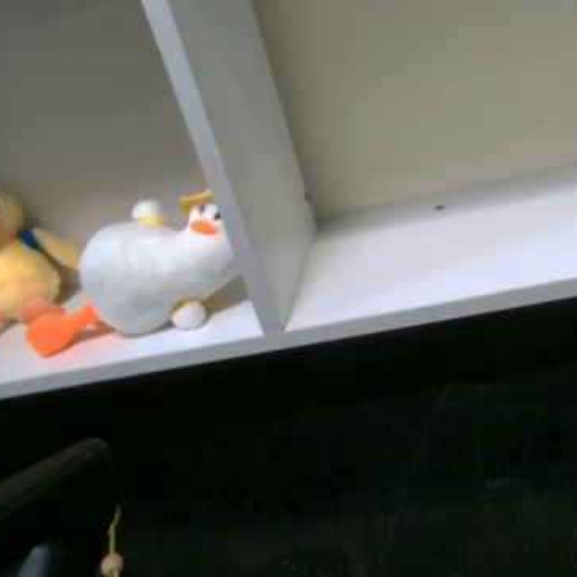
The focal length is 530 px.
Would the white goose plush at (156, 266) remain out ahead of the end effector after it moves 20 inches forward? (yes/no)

no

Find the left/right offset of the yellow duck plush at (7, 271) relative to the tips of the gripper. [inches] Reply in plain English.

My estimate is 11.6 inches to the left.

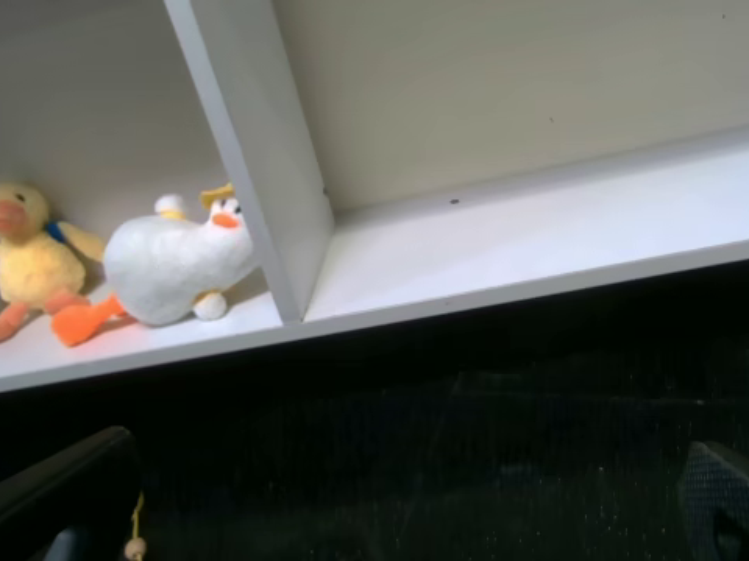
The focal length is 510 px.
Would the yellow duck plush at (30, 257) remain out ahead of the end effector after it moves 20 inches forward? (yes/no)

no

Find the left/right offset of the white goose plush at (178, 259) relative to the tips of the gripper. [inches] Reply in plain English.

My estimate is 5.4 inches to the left.

